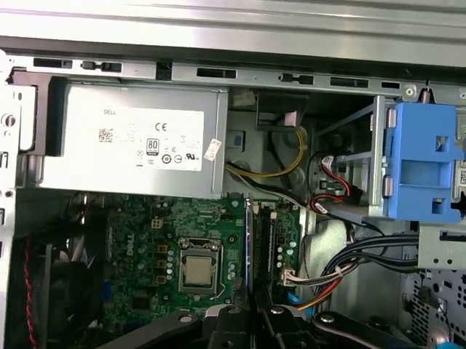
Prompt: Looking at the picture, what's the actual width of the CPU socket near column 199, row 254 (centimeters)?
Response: About 5 cm.

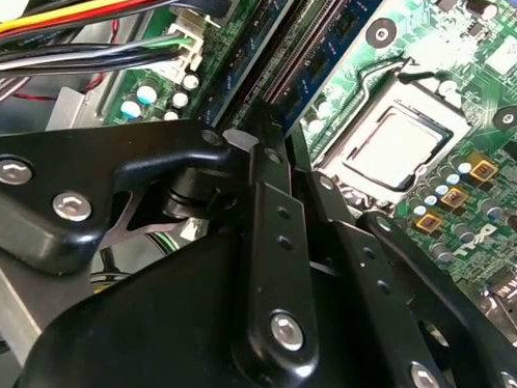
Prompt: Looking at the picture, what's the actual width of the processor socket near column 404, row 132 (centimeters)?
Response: About 5 cm.

